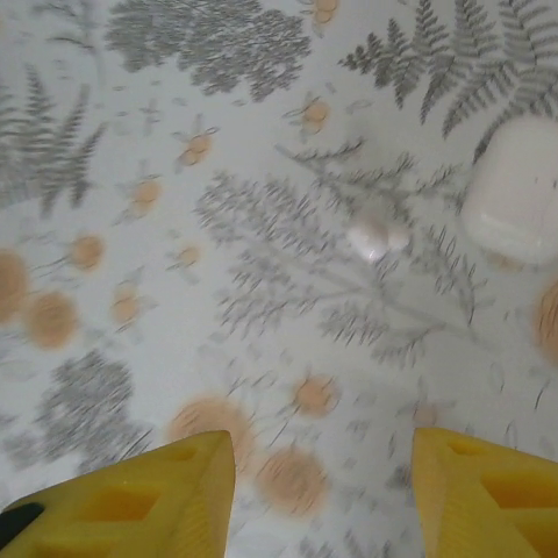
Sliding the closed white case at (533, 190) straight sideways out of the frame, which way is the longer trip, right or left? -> left
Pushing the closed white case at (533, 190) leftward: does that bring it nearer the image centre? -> yes
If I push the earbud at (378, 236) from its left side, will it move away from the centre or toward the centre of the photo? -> away from the centre
